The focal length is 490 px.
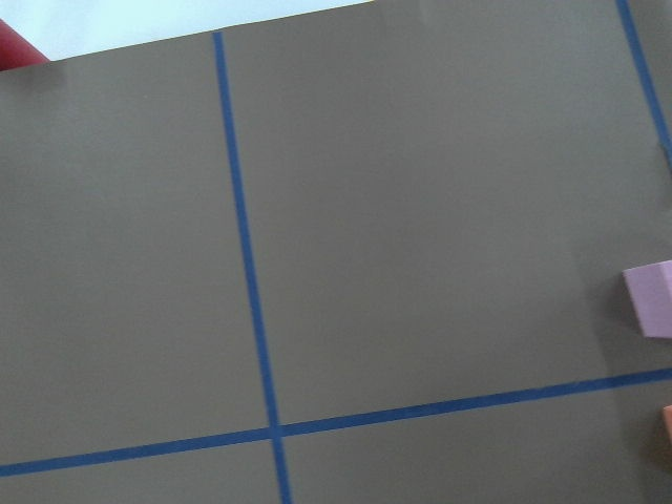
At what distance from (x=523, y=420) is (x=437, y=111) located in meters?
0.292

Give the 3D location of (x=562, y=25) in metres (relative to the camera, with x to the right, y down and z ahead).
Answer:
(0.219, -0.221, 0.471)

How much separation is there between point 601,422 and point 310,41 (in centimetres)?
44.5

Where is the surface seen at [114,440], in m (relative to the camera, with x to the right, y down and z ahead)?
(-0.204, 0.172, 0.450)

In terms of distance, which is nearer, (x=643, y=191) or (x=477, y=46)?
(x=643, y=191)

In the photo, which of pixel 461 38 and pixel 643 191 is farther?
pixel 461 38

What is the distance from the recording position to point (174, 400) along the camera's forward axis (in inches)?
17.72

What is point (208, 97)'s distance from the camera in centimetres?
49.1

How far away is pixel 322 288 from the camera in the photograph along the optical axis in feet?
1.487

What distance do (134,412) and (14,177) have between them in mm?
269

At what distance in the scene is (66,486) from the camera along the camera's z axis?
1.469 ft

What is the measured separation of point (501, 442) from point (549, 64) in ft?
1.158

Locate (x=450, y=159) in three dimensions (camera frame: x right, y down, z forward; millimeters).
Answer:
(109, -90, 461)

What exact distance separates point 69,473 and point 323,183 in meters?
0.359

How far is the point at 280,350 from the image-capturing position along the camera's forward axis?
44.8 centimetres

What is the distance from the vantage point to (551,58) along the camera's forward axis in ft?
1.531

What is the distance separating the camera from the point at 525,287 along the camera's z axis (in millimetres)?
438

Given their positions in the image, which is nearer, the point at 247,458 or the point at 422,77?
the point at 247,458

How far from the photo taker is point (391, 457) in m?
0.427

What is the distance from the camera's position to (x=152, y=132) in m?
0.490

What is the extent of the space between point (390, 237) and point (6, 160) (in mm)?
400
